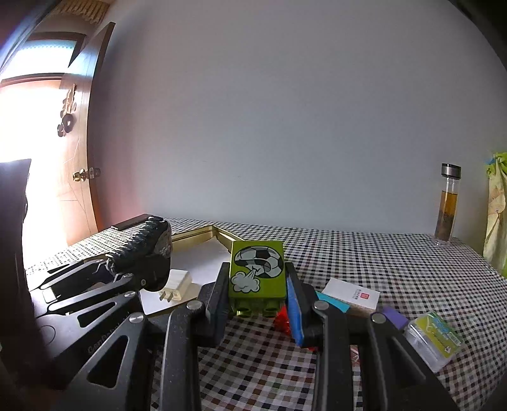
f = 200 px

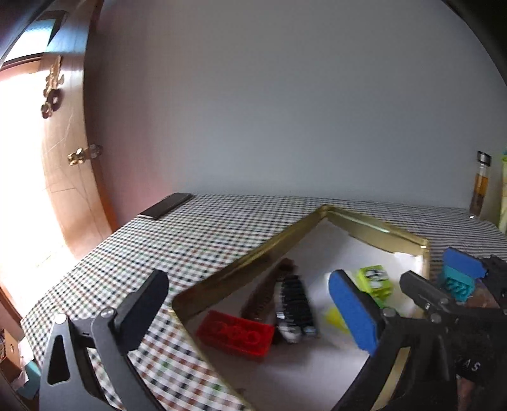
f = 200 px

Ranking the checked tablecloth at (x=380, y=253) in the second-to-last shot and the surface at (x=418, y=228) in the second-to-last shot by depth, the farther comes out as the surface at (x=418, y=228) in the second-to-last shot.
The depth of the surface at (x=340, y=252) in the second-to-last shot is 36.1 centimeters.
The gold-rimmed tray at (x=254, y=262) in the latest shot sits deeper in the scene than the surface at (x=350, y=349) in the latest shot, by 9.3 centimeters.
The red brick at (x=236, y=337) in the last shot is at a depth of 13.5 centimeters.
